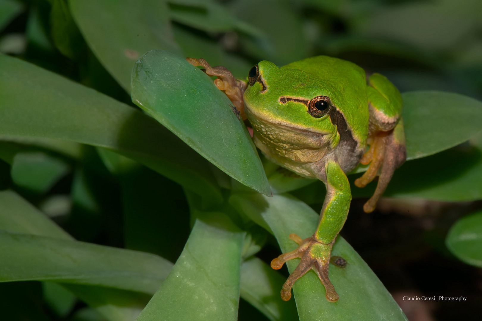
the green tree frog at column 319, row 138 width:
0.025 m
